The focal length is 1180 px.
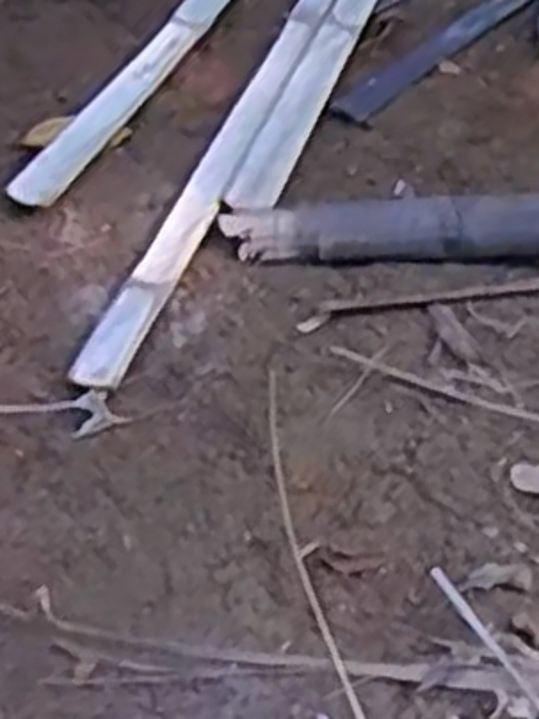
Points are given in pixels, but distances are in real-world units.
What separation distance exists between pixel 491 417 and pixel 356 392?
124mm

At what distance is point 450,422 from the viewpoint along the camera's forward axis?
1.041 metres

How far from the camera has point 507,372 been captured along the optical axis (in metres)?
1.096

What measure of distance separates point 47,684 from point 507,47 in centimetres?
102.3

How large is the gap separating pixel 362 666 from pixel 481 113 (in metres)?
0.774

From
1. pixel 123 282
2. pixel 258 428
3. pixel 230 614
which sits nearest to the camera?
pixel 230 614

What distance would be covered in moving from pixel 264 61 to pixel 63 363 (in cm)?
54.6

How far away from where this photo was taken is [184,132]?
1.331 m

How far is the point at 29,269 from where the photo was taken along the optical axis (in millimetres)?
1176

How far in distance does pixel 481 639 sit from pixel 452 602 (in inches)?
1.39

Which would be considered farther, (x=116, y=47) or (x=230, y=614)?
(x=116, y=47)

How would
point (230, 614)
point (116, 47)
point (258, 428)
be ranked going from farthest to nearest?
1. point (116, 47)
2. point (258, 428)
3. point (230, 614)

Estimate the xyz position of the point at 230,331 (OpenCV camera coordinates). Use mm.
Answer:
(-36, -26, 1126)

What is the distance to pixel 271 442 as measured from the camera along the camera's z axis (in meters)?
1.012

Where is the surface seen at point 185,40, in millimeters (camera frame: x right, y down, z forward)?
(-104, -399, 1486)

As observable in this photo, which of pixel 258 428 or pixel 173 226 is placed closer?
pixel 258 428

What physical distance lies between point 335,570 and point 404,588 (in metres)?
0.056

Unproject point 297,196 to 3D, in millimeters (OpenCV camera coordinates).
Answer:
(31, -176, 1279)

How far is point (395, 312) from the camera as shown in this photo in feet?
3.757

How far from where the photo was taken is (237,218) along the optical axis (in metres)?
1.220

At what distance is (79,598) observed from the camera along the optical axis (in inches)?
35.48

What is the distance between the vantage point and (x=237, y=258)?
119.8 centimetres

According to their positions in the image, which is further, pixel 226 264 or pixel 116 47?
pixel 116 47
